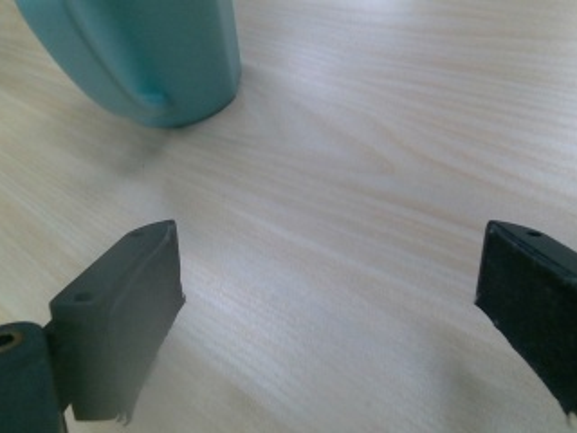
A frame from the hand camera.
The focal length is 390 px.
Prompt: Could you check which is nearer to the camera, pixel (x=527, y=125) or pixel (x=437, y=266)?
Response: pixel (x=437, y=266)

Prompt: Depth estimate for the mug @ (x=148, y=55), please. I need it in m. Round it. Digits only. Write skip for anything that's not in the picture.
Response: 0.17

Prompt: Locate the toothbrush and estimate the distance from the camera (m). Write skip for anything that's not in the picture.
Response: skip

